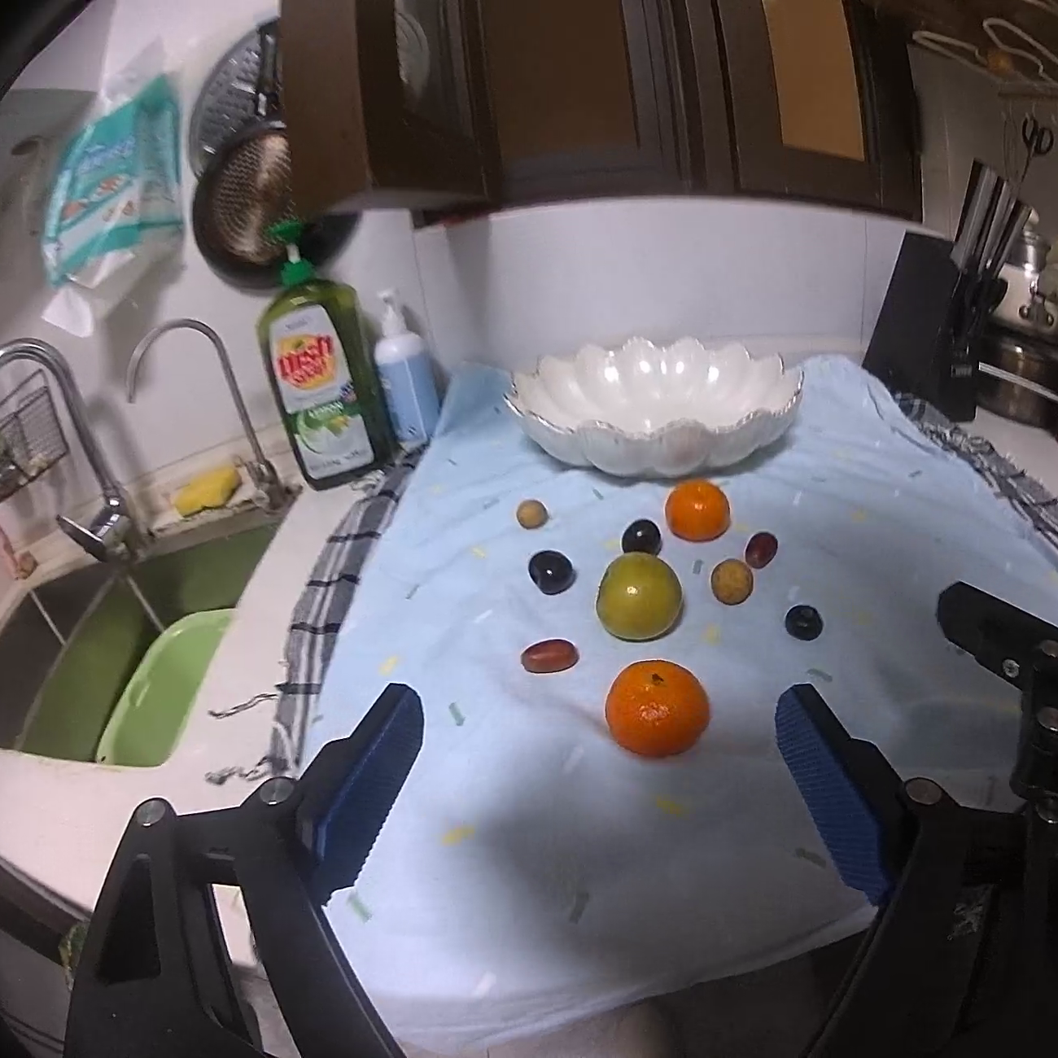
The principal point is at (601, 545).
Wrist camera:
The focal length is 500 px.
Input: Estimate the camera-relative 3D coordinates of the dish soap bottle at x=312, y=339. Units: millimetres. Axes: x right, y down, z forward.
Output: (-281, -210, 401)
